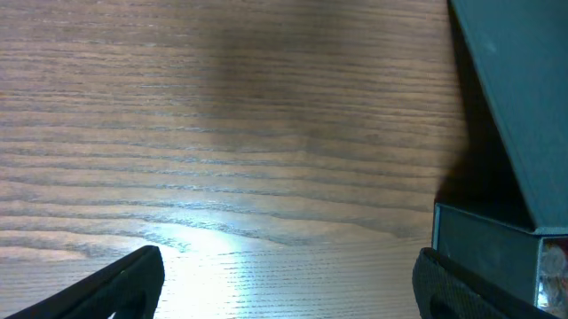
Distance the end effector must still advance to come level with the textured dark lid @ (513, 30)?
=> Close to 15.3 cm.
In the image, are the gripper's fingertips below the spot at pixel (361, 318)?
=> No.
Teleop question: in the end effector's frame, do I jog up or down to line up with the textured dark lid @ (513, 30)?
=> Move up.
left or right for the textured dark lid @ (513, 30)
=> For the textured dark lid @ (513, 30), it's right.
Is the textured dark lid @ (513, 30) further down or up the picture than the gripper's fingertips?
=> In the picture, the textured dark lid @ (513, 30) appears further up.
